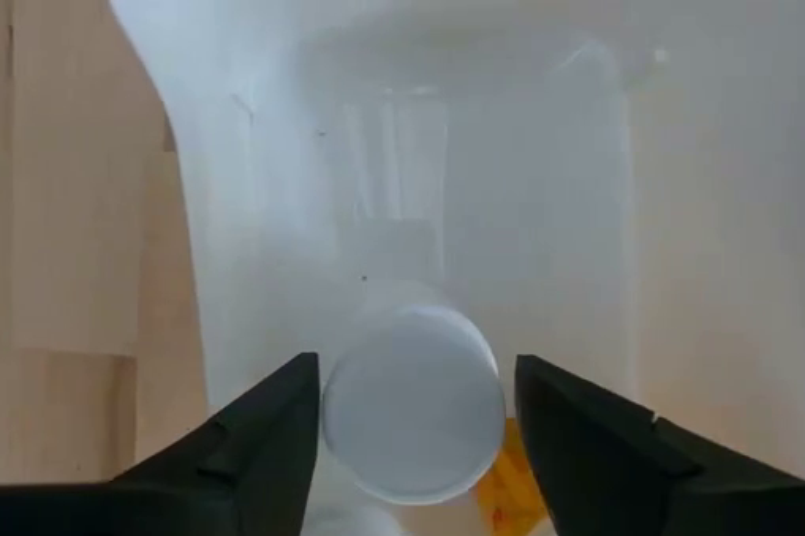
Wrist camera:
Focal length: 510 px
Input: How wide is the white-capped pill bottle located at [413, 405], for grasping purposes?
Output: Around 1.3 in.
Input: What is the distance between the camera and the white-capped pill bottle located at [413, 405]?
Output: Around 3.6 in.
